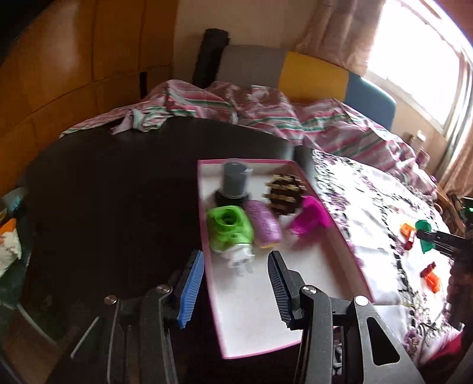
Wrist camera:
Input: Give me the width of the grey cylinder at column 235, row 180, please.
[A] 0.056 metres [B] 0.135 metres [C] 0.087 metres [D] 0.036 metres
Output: D
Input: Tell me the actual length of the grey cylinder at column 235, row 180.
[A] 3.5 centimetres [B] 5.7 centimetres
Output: B
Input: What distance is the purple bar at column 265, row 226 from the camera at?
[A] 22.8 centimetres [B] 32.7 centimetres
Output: A
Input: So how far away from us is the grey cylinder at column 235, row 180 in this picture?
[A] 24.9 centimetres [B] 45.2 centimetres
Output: A
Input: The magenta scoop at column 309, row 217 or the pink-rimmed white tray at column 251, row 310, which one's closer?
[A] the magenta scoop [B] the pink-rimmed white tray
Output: B
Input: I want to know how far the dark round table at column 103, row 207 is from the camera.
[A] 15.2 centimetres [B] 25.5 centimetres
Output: B
